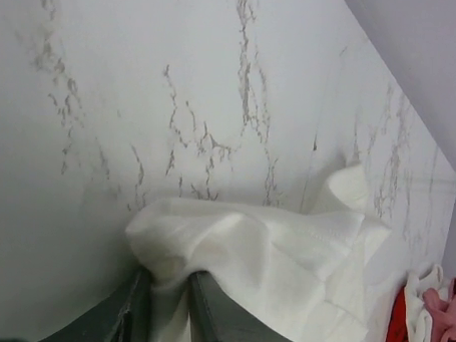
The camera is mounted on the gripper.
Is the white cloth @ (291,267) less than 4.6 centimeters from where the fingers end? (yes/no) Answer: No.
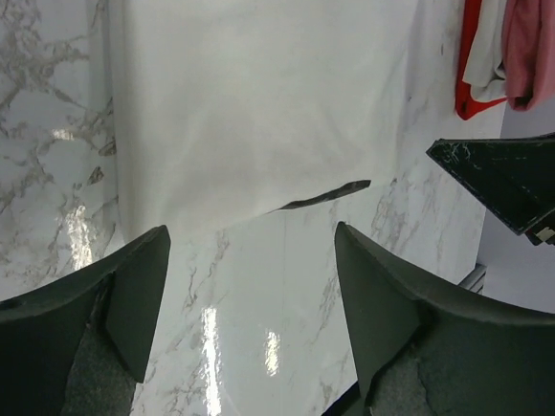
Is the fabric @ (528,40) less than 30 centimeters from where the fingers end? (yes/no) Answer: No.
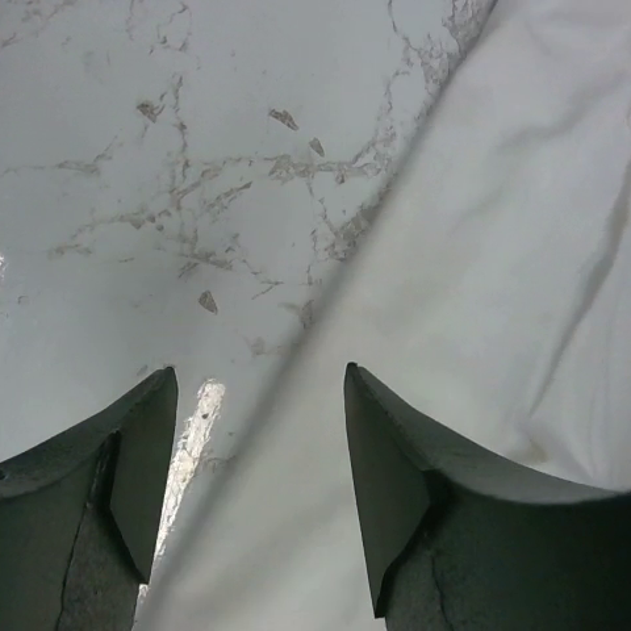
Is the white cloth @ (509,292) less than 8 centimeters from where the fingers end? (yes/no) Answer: No.
